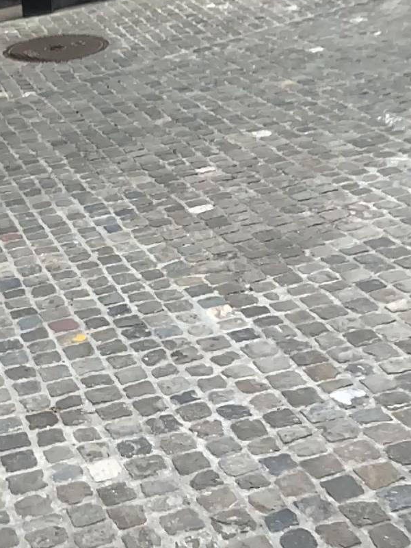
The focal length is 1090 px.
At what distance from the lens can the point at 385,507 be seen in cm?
251

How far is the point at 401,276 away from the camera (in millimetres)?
3756

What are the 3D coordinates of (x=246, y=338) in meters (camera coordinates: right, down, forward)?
(0.13, 0.20, 3.41)

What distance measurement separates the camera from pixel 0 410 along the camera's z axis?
10.1 ft

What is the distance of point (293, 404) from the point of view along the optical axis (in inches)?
118

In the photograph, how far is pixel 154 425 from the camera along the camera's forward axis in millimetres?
2942

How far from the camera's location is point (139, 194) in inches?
190

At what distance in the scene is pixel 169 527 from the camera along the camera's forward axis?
8.16 feet

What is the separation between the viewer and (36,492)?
105 inches

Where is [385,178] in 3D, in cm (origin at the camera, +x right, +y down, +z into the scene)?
(74, -39, 470)

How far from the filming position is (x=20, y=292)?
3.93 m
